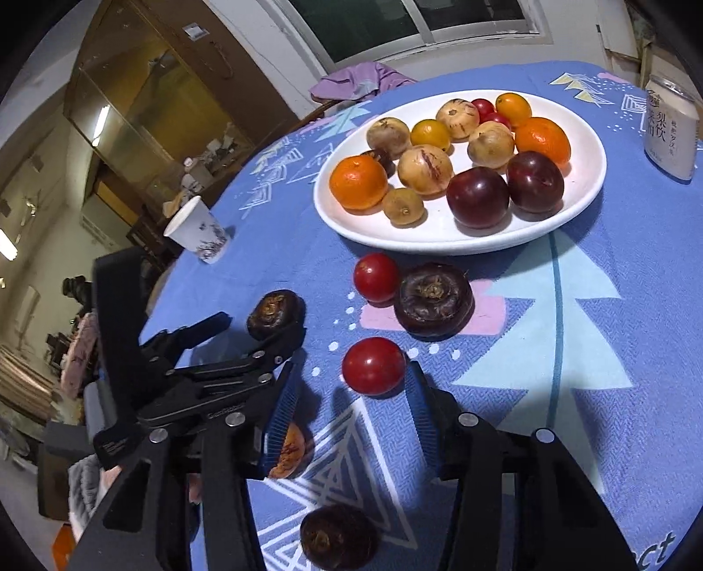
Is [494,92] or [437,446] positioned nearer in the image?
[437,446]

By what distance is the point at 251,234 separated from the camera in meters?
0.333

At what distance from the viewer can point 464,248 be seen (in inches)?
4.94

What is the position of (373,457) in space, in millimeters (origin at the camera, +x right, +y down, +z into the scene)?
(11, 83, 125)

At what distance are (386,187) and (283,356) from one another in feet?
0.492

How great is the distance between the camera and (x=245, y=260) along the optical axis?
0.302 meters

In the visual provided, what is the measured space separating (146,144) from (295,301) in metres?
1.799

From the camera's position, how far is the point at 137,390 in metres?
0.100

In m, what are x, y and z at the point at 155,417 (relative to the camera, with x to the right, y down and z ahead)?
(-0.095, 0.057, 0.095)

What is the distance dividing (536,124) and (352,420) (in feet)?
0.770

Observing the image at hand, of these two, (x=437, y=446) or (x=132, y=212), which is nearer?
(x=437, y=446)

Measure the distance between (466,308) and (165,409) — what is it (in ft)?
0.532

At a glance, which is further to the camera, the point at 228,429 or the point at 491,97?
the point at 491,97

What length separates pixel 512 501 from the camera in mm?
80

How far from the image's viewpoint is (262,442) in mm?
68

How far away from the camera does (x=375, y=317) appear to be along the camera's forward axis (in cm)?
17.3

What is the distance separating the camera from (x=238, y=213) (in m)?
0.413

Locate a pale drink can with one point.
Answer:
(670, 127)

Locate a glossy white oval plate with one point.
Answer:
(588, 185)

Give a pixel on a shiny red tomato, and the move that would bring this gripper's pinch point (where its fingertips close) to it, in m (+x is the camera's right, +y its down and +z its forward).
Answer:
(377,276), offset (0.013, -0.050, 0.028)
